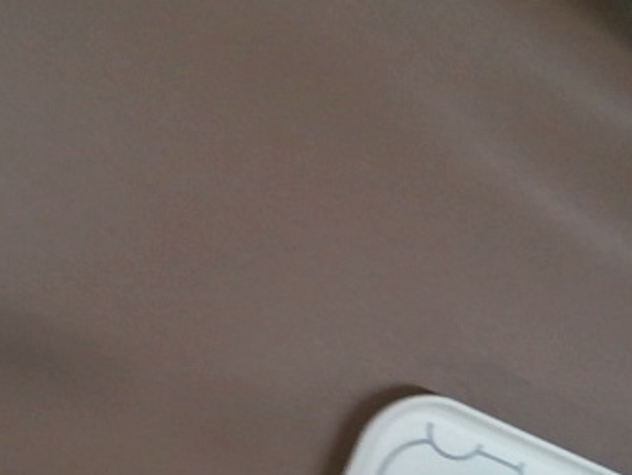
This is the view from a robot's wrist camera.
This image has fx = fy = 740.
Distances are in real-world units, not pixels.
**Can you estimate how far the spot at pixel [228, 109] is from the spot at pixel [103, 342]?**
I get 114 mm.

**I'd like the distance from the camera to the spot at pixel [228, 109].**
Around 324 mm.

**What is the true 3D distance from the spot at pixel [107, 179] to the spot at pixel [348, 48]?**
The distance is about 121 mm.

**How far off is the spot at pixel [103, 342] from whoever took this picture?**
Looks like 303 mm.

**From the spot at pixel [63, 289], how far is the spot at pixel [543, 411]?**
Approximately 226 mm.

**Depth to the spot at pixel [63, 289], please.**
That's 302 mm.

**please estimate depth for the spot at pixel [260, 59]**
About 329 mm.

